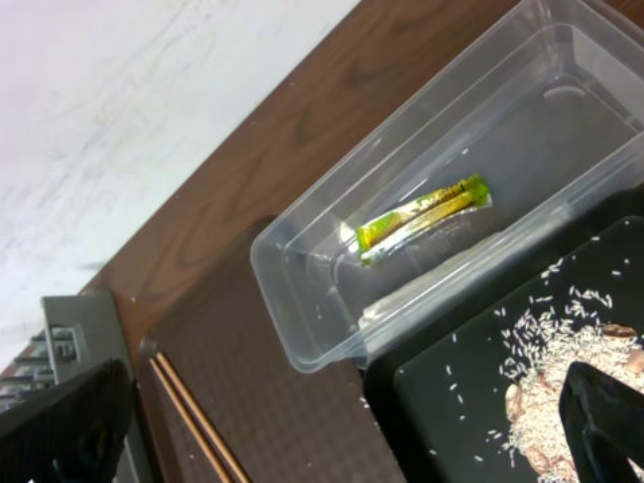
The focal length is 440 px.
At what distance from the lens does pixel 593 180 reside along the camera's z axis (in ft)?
0.851

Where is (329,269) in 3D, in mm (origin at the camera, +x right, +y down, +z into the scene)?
(8, 28, 450)

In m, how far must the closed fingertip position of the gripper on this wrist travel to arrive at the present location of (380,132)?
0.279

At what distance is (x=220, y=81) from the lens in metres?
0.527

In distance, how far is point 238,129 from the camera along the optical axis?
0.593 metres

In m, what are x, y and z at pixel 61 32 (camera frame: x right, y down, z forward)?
(-0.246, -0.197, 0.418)

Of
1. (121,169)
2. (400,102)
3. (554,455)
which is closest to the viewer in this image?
(554,455)

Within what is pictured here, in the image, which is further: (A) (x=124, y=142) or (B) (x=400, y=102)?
(A) (x=124, y=142)

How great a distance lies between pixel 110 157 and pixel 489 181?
17.82 inches

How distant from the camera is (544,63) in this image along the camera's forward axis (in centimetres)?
33.9

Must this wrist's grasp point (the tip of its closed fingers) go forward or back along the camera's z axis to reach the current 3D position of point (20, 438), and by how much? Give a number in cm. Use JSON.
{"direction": "back", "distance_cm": 2.4}

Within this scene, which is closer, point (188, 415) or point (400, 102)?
point (400, 102)

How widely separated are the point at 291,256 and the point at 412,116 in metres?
0.172

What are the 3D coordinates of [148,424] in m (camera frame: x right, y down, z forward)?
(-0.229, 0.242, 0.583)

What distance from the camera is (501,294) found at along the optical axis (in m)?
0.354

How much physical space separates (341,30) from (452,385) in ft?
1.359

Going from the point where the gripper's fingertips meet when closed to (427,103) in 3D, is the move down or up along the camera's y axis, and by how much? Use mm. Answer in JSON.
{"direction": "up", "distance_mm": 141}

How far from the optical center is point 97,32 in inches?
16.93

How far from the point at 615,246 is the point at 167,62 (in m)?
0.468

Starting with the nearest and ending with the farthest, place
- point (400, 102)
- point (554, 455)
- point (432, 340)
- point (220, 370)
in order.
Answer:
point (554, 455) < point (432, 340) < point (400, 102) < point (220, 370)

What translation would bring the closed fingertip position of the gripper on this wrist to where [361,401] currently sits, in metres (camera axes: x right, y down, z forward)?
(0.034, 0.118, 0.317)

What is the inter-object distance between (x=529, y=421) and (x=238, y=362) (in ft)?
1.043

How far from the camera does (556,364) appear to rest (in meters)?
0.323

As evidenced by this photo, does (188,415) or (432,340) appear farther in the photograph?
(188,415)

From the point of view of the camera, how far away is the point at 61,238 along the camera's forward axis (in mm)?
634

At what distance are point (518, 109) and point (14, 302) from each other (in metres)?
0.772

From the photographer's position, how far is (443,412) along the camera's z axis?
36.5 centimetres
